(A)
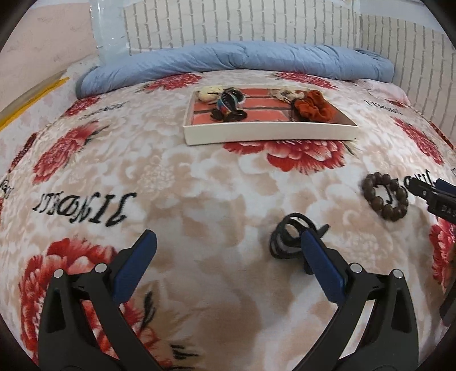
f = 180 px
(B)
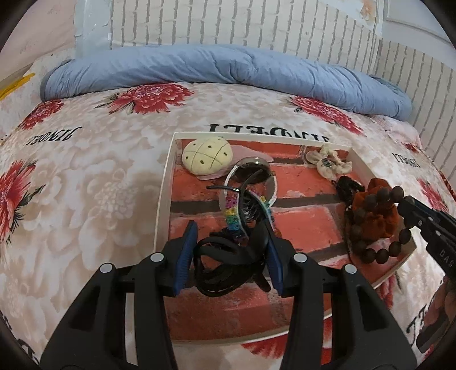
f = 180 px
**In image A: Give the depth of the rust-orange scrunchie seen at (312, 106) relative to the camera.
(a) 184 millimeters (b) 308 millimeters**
b

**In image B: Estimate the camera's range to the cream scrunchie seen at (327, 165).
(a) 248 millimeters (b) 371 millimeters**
a

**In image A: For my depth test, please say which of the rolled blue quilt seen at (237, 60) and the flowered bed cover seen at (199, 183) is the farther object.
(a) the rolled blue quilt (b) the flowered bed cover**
a

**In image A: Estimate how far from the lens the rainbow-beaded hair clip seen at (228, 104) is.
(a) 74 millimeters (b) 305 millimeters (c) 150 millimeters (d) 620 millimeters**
b

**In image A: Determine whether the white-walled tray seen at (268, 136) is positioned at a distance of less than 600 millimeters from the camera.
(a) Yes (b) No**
a

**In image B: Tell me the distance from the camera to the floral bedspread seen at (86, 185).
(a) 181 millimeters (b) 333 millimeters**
a

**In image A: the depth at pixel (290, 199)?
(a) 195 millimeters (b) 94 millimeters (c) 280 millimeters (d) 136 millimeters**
a

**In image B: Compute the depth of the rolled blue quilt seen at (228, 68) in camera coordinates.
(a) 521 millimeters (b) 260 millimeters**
a

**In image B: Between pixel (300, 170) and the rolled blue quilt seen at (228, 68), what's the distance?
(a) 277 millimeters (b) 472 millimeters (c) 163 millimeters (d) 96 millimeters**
b

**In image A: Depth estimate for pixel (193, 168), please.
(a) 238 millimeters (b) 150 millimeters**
a

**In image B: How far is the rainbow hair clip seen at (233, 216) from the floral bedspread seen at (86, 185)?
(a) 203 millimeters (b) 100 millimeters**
a

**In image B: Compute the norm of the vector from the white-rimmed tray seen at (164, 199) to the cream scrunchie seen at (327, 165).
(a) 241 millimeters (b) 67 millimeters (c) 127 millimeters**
a

